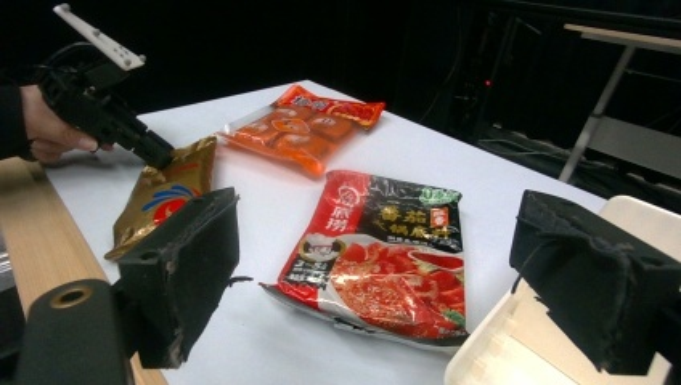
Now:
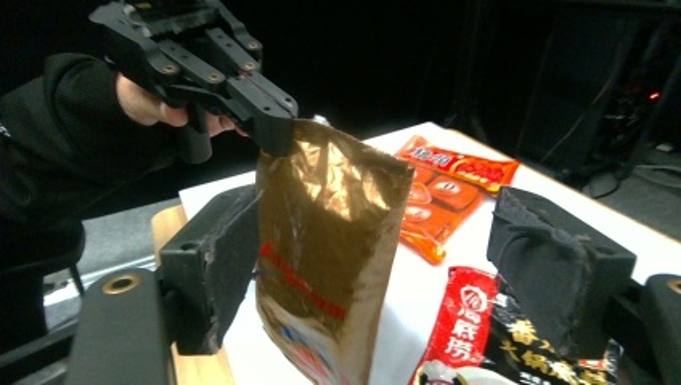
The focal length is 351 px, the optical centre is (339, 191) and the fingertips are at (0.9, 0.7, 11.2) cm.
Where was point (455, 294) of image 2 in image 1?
[333, 191]
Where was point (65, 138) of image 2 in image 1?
out of view
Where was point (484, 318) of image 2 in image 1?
[358, 206]
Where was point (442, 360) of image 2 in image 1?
[323, 232]
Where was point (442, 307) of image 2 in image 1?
[322, 199]
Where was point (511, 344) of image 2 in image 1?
[380, 221]
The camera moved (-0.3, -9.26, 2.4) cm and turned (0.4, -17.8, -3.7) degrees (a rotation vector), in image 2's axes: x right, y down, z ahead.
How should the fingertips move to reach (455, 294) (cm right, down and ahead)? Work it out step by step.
In image 1: (333, 191)
Lens distortion: small
With the camera's turn undone = (333, 191) rotated by (-0.4, 17.8, 3.7) degrees = (445, 197)
Disparity in y = 197 - 294 = -97 px
Pixels from centre = 197 - 191 = 6 px
Depth = (focal length · move down - pixels from centre · move ahead) / disparity = (351 · (-9.26) - 6 · 2.4) / (-97) = (-3250.26 - 14.4) / (-97) = -3264.66 / (-97) = 33.7 cm
Right of the camera = (x - centre x) · depth / focal length = (455 - 339) · 33.7 / 351 = 11.1 cm
Down from the camera = (y - centre y) · depth / focal length = (294 - 191) · 33.7 / 351 = 9.9 cm
Offset = (right, down, depth) - fingertips = (11.1, 9.9, 33.7) - (0.9, 0.7, 11.2) = (10.2, 9.2, 22.5) cm
If I closed now, would that point be between the fingertips? no
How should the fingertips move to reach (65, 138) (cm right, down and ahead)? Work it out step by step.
In image 1: out of view, so can't triangulate
Estimated depth ≈ 24.4 cm
Right of the camera ≈ -19.3 cm
Down from the camera ≈ -3.8 cm
Offset = (right, down, depth) - fingertips = (-19.3, -3.8, 24.4) - (0.9, 0.7, 11.2) = (-20.2, -4.5, 13.2) cm
If I closed now, would that point be between the fingertips? no
